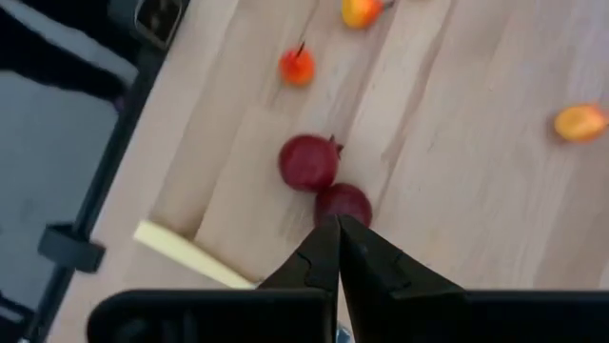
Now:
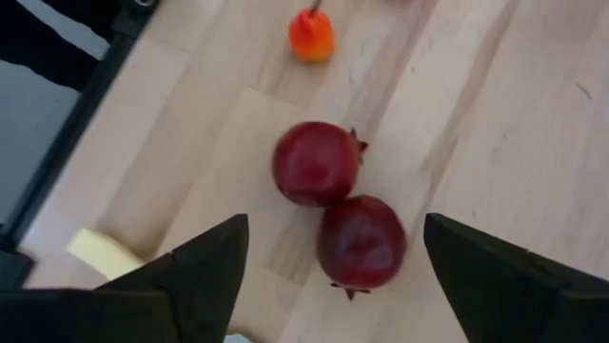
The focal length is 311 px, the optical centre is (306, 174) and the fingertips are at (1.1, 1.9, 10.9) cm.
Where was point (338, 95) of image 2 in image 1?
[319, 108]
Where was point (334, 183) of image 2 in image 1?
[321, 177]
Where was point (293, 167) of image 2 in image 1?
[293, 168]
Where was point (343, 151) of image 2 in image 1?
[325, 156]
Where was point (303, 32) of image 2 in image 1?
[292, 68]
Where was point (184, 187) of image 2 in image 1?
[211, 181]
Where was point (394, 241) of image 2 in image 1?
[364, 212]
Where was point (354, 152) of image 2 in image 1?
[334, 155]
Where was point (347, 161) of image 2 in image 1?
[330, 162]
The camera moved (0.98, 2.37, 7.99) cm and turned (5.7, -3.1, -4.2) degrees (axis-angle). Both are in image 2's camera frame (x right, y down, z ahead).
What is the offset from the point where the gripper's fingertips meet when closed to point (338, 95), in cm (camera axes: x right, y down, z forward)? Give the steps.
Same point in image 1: (319, 108)
Lens distortion: small
Without the rotation = (319, 108) rotated by (-5.7, 3.1, 4.2) degrees = (339, 141)
Disparity in y = 141 - 95 = 46 px
Pixels from centre = 141 - 174 = -33 px
Depth = (focal length * move down - pixels from centre * move ahead) / disparity = (311 * 2.37 - (-33) * 7.99) / 46 = (737.07 - (-263.67)) / 46 = 1000.74 / 46 = 21.8 cm
Right of the camera = (x - centre x) * depth / focal length = (338 - 306) * 21.8 / 311 = 2.2 cm
Down from the camera = (y - centre y) * depth / focal length = (95 - 174) * 21.8 / 311 = -5.5 cm
Offset = (right, down, depth) - fingertips = (2.2, -5.5, 21.8) - (1.1, 1.9, 10.9) = (1.1, -7.4, 10.9) cm
Is that point where the fingertips would close? no
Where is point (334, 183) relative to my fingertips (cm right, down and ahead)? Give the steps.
Same point in image 1: (321, 177)
Lens distortion: small
Without the rotation = (321, 177) rotated by (-5.7, 3.1, 4.2) degrees = (337, 210)
Disparity in y = 210 - 183 = 27 px
Pixels from centre = 210 - 174 = 36 px
Depth = (focal length * move down - pixels from centre * move ahead) / disparity = (311 * 2.37 - 36 * 7.99) / 27 = (737.07 - 287.64) / 27 = 449.43 / 27 = 16.6 cm
Right of the camera = (x - centre x) * depth / focal length = (334 - 306) * 16.6 / 311 = 1.5 cm
Down from the camera = (y - centre y) * depth / focal length = (183 - 174) * 16.6 / 311 = 0.5 cm
Offset = (right, down, depth) - fingertips = (1.5, 0.5, 16.6) - (1.1, 1.9, 10.9) = (0.4, -1.4, 5.7) cm
Is that point where the fingertips would close? no
